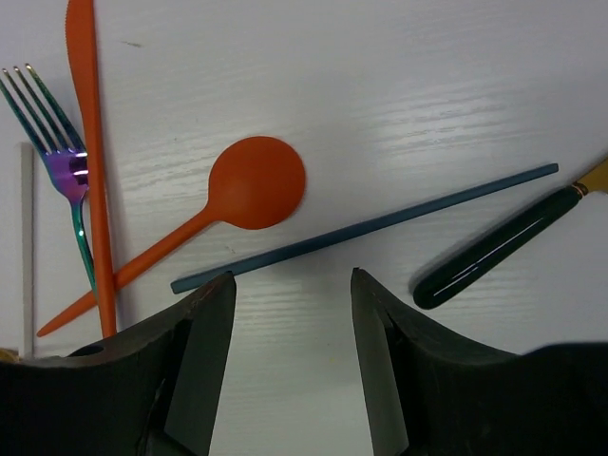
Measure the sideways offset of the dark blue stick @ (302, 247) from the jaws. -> Something like 0.4 cm to the right.
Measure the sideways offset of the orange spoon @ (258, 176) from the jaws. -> Something like 1.6 cm to the left.
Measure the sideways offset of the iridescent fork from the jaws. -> Something like 11.2 cm to the left.
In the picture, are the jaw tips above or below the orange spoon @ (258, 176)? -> In the picture, the jaw tips are below the orange spoon @ (258, 176).
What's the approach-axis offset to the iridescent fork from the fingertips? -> 6.4 cm more.
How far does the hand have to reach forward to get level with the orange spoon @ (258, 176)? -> Around 4.7 cm to go.
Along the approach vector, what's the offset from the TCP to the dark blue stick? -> Approx. 3.0 cm.
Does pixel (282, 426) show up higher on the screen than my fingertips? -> No.
